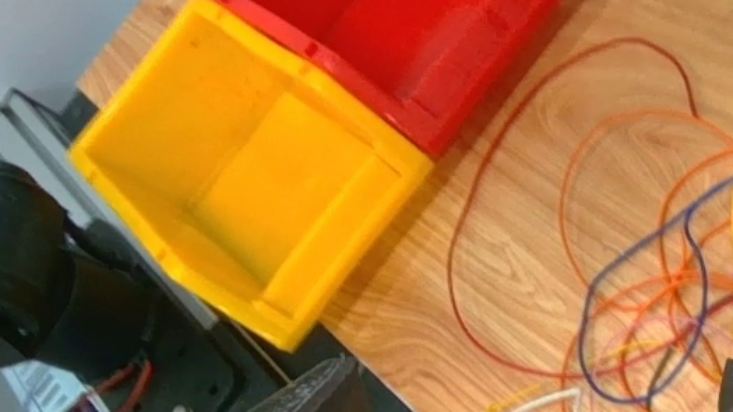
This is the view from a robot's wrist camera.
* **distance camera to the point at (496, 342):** 416 mm
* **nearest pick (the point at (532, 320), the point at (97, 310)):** the point at (532, 320)
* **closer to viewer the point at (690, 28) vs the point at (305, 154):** the point at (690, 28)
